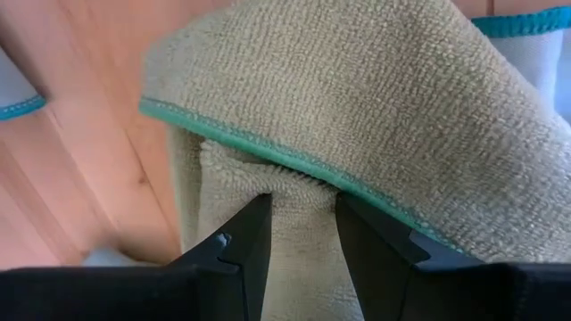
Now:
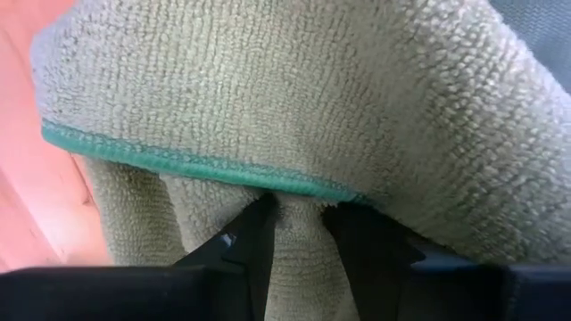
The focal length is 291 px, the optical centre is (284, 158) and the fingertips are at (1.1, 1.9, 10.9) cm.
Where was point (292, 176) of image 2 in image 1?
[312, 161]
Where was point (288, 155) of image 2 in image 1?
[313, 144]
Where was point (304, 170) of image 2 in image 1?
[324, 159]
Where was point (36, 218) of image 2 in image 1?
[96, 195]
